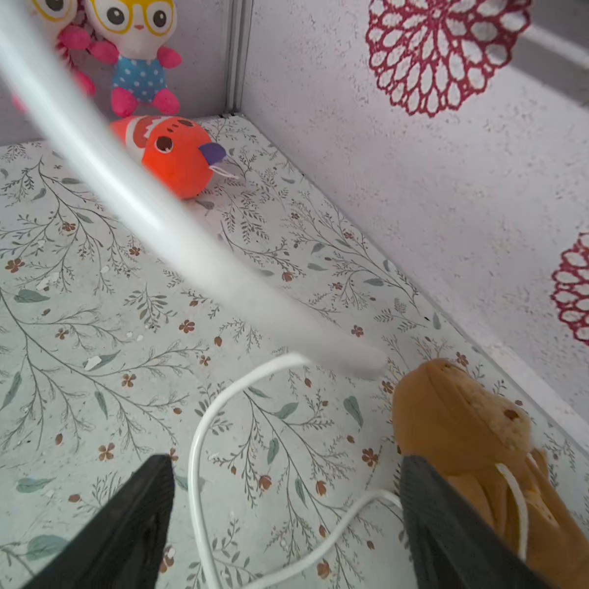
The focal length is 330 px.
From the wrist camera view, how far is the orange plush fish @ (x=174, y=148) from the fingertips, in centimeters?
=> 42.7 centimeters.
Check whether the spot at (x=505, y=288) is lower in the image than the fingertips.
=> No.
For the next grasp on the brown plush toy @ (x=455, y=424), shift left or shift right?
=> Right.
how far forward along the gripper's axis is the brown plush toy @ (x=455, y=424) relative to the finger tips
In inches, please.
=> 5.6 inches.
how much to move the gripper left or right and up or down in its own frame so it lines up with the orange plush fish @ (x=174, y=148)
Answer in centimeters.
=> Left: 15.1 centimeters; up: 4.8 centimeters.
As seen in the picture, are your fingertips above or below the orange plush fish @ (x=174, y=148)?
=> Below.
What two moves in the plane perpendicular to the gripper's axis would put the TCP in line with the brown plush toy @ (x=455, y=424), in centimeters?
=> Right: 14.3 centimeters; down: 13.5 centimeters.
